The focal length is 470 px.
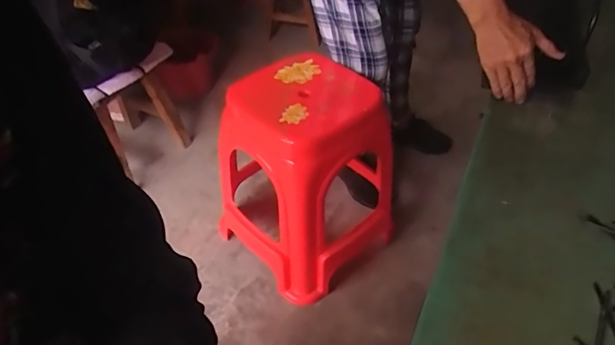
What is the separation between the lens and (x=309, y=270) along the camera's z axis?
3.684 ft

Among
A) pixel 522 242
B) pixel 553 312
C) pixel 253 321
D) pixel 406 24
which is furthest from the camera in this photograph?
pixel 406 24

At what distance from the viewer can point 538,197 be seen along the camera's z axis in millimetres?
630

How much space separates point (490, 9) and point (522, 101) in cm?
17.5

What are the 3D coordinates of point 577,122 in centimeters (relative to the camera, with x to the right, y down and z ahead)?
(43.1, -7.9, 75.0)

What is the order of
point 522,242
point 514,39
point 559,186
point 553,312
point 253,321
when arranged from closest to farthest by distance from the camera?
point 553,312
point 522,242
point 559,186
point 514,39
point 253,321

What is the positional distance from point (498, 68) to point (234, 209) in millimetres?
748

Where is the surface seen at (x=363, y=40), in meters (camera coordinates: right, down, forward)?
(0.132, -0.308, 1.100)

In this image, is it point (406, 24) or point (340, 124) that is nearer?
point (340, 124)

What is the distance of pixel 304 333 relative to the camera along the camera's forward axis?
1.104 m

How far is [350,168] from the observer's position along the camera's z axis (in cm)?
140.2

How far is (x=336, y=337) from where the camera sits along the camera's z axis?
1086mm

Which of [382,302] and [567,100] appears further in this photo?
[382,302]

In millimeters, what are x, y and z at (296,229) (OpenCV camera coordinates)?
(-25, 127, 1050)

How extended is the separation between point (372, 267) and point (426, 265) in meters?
0.139

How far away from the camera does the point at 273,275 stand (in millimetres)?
1219

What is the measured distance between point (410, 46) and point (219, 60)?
3.157 feet

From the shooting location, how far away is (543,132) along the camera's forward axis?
76.9 centimetres

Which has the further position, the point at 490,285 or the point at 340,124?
the point at 340,124

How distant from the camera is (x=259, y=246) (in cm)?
116.7

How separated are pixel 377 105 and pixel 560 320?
0.636 m

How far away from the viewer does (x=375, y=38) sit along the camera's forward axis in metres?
1.088

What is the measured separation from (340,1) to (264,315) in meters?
0.763
